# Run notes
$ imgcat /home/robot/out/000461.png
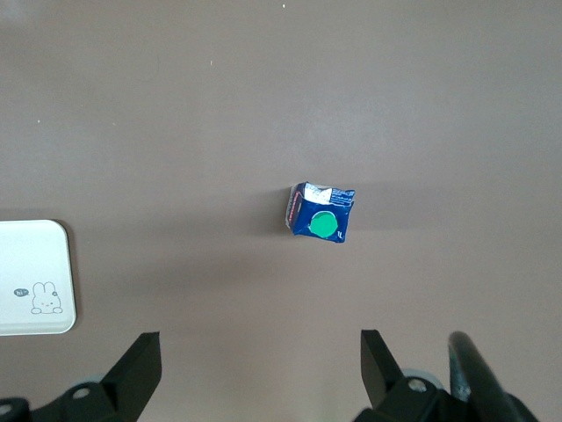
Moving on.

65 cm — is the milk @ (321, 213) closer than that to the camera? yes
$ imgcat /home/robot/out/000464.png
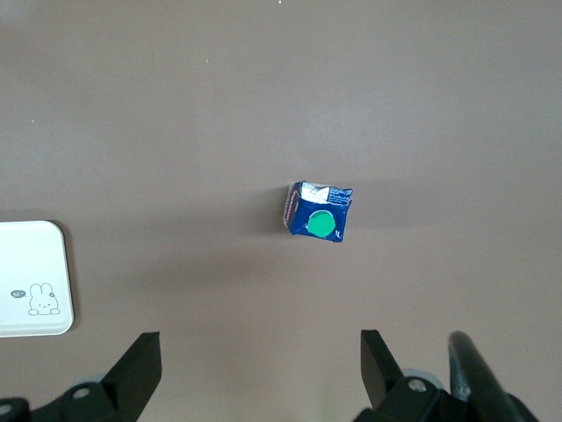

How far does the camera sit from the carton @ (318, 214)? I'd say 41.6 cm.
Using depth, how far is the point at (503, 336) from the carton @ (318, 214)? Just about 51.7 cm.
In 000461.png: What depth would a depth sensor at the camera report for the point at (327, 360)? Somewhere near 66.8 cm.
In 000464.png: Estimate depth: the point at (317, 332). I'd estimate 65.6 cm.
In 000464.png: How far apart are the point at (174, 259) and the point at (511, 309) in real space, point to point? Just about 65.2 cm.
